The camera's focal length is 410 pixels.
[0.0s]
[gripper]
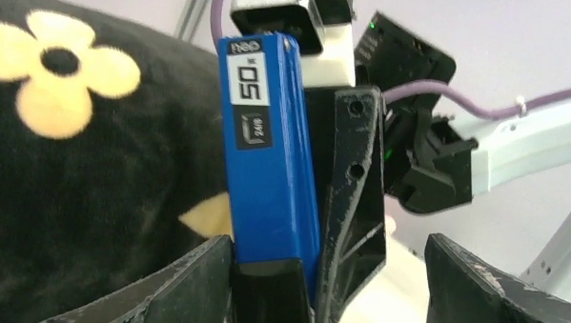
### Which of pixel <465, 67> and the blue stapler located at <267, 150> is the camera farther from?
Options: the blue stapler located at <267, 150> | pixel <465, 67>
pixel <465, 67>

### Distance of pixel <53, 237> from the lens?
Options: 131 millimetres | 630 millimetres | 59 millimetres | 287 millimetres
287 millimetres

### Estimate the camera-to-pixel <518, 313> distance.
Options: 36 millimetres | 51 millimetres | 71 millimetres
71 millimetres

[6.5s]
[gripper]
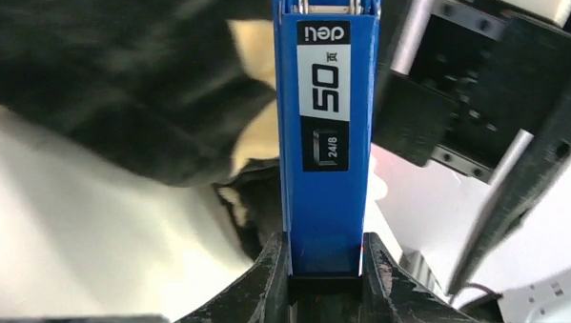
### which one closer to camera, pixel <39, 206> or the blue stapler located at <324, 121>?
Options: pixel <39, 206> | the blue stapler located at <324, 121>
the blue stapler located at <324, 121>

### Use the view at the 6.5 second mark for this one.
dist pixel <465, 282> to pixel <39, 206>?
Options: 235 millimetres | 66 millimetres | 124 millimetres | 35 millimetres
235 millimetres

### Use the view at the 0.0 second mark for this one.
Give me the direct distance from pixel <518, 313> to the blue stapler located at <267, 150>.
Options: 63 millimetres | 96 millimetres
96 millimetres

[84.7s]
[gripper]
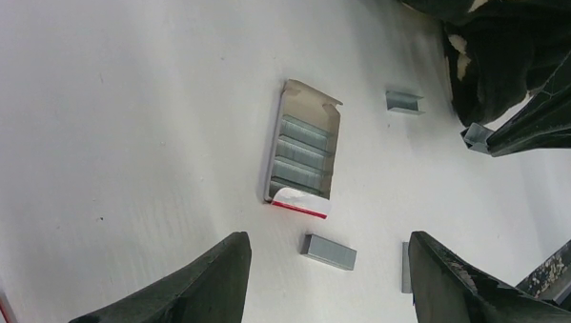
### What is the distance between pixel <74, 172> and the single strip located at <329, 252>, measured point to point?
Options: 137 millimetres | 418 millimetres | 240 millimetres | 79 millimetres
137 millimetres

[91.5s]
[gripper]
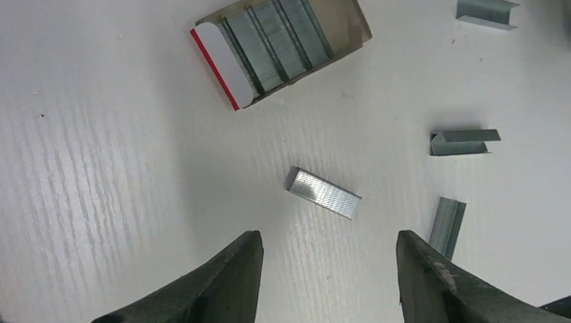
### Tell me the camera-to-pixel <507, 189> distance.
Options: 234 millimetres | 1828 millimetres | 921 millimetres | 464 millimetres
234 millimetres

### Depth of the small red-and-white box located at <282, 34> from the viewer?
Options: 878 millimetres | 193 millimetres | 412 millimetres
193 millimetres

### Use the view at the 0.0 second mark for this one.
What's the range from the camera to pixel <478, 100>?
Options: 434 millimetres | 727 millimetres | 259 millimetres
727 millimetres

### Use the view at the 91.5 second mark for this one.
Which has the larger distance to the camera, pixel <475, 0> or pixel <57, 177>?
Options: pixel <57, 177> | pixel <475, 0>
pixel <475, 0>

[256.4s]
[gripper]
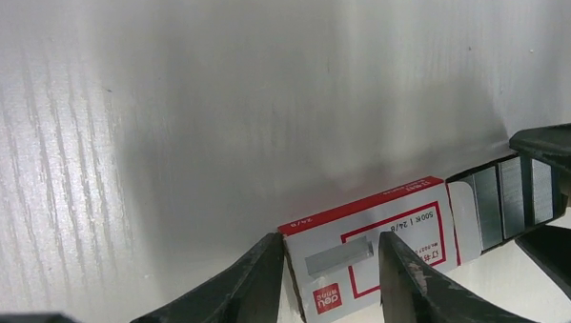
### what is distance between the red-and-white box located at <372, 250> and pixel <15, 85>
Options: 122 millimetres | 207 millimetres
122 millimetres

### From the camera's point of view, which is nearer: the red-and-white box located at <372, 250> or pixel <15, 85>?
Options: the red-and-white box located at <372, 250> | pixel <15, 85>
pixel <15, 85>

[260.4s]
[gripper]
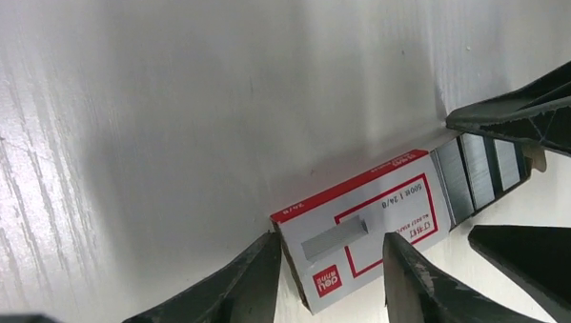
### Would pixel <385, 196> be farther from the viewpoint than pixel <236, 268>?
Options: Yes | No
Yes

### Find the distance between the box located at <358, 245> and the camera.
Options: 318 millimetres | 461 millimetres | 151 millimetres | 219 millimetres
151 millimetres

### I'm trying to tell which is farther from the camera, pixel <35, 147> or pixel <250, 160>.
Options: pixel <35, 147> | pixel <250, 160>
pixel <250, 160>

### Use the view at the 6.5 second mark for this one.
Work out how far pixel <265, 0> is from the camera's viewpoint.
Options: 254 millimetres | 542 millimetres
254 millimetres

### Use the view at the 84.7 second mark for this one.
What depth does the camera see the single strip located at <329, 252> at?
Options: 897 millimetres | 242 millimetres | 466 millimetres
242 millimetres

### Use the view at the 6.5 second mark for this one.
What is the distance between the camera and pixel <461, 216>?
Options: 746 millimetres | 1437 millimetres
746 millimetres

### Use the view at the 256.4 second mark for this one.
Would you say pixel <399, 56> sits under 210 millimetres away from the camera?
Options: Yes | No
Yes

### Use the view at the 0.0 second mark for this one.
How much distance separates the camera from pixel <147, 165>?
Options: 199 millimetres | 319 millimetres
319 millimetres

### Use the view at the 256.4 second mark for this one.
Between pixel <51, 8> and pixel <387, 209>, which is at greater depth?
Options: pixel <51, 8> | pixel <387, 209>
pixel <387, 209>

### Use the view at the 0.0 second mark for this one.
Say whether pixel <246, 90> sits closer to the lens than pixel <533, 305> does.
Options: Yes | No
No

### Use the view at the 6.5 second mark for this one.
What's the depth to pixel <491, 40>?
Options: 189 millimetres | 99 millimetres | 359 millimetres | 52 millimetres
189 millimetres

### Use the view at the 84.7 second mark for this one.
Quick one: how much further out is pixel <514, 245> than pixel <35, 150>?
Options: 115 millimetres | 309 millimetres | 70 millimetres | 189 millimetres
189 millimetres

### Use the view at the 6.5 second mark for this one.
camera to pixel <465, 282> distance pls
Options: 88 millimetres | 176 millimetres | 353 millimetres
176 millimetres

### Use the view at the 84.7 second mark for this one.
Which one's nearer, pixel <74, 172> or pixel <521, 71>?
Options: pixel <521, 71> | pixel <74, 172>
pixel <74, 172>

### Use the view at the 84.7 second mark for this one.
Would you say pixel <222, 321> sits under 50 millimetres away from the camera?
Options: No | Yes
No

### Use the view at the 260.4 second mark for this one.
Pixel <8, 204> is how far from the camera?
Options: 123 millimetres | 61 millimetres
123 millimetres

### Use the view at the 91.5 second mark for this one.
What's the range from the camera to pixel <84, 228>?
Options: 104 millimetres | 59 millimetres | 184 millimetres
184 millimetres

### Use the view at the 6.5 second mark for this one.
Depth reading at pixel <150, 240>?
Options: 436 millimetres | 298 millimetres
298 millimetres

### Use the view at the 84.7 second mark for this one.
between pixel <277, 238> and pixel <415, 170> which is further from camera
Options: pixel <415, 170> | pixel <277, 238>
pixel <415, 170>

